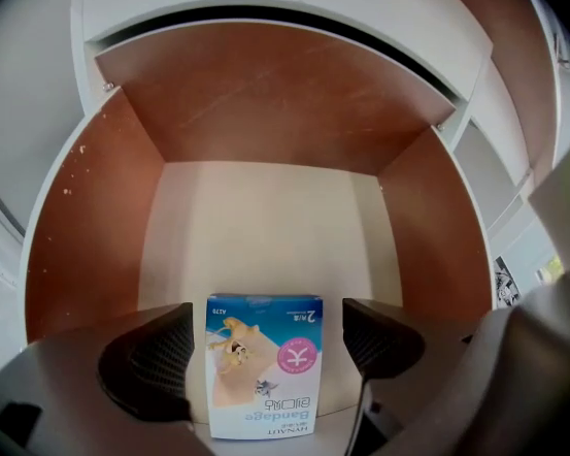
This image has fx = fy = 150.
Judging from the image, how far is the point at 410,274 from the point at 309,215, in centimetres? Roughly is fine. Number only.

13

The point at 191,162 is how far from the camera, in centimetres? Roughly is fine. Number only.

15

depth of the pale drawer floor @ 267,220
Give it in centimetres. Roughly is fine. Number only.

15

Which is the far one, the point at 410,274 or the point at 183,290?

point at 410,274

In this picture, how far from the camera is the point at 349,120, in centimetres? Roughly is fine. Number only.

12

